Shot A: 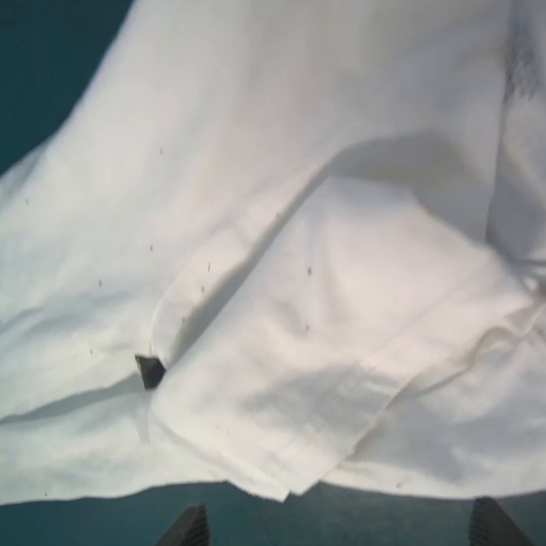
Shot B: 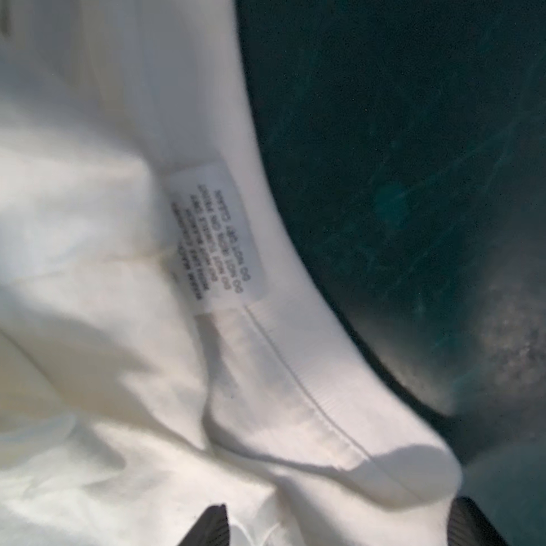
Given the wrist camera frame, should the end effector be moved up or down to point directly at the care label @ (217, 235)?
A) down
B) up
B
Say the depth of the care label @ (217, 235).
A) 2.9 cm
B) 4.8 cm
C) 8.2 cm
C
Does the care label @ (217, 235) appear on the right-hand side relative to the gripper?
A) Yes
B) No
B
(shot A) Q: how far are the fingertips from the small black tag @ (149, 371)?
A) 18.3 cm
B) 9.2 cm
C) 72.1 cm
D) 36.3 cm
A
